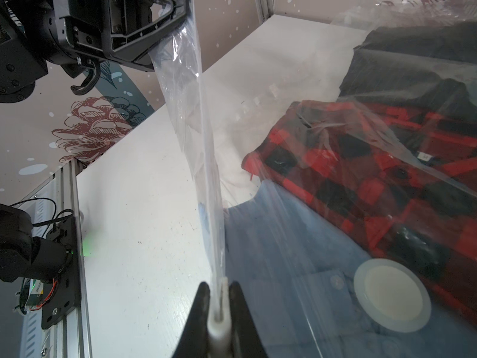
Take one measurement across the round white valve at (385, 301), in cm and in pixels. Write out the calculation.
Actual span ≈ 5.5 cm
Opposite edges: (370, 317), (413, 274)
Span in pixels = √((413 − 370)² + (317 − 274)²) = 61 px
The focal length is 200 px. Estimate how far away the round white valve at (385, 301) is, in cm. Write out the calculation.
Distance = focal length × actual span ÷ span in pixels = 200 × 5.5 ÷ 61 = 18.0 cm
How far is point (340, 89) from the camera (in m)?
0.34
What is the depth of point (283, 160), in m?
0.30
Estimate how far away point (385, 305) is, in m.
0.18
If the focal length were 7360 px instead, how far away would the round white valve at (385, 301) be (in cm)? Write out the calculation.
Distance = focal length × actual span ÷ span in pixels = 7360 × 5.5 ÷ 61 = 663.6 cm
